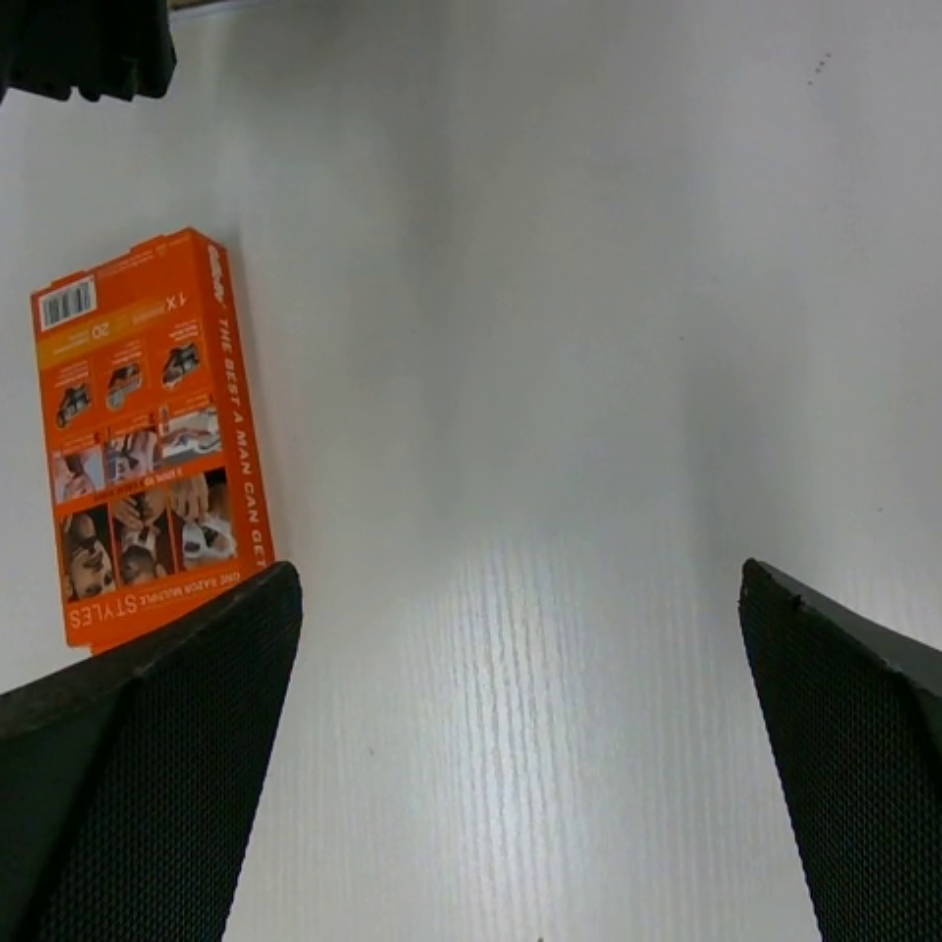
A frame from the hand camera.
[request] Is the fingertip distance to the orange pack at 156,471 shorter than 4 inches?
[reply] nope
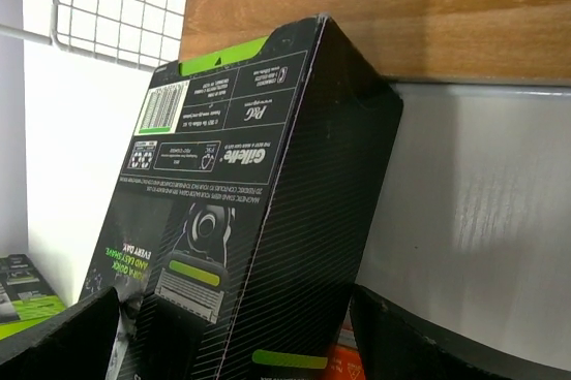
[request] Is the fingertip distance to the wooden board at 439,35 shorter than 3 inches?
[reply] nope
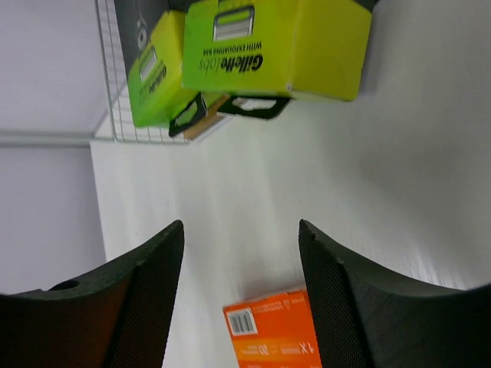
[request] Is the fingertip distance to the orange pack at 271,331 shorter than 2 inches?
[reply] nope
